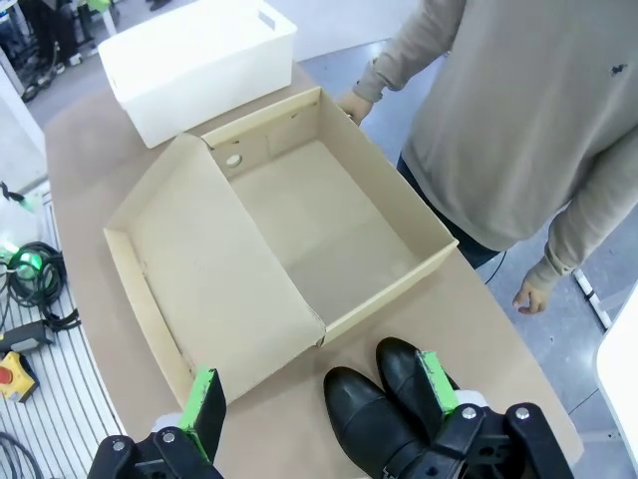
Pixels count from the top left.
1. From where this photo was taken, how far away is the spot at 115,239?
52.9 centimeters
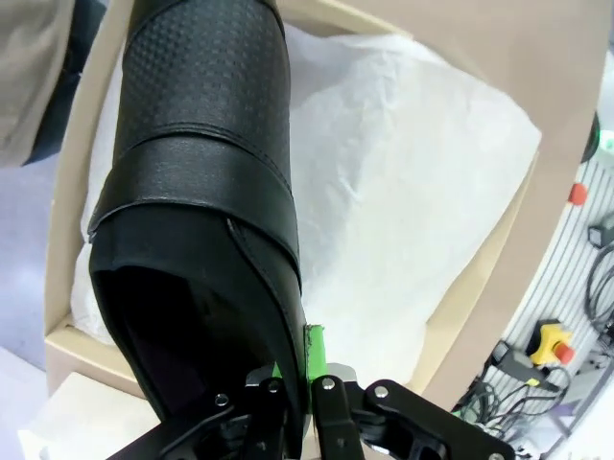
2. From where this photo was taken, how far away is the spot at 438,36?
30.8 centimeters
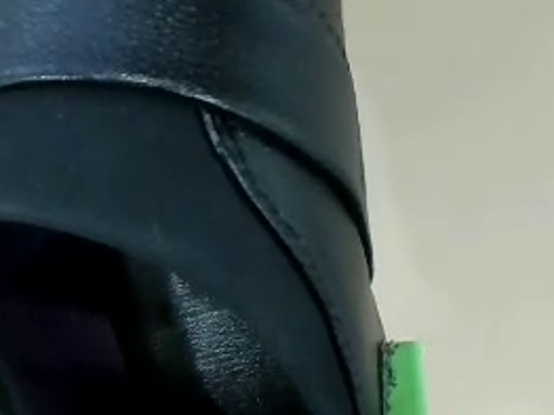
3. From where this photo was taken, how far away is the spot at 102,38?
8.5 centimeters
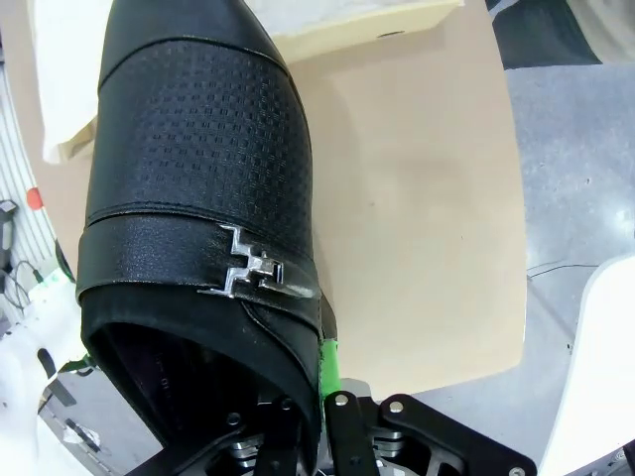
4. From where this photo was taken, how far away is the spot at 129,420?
200.0 centimeters
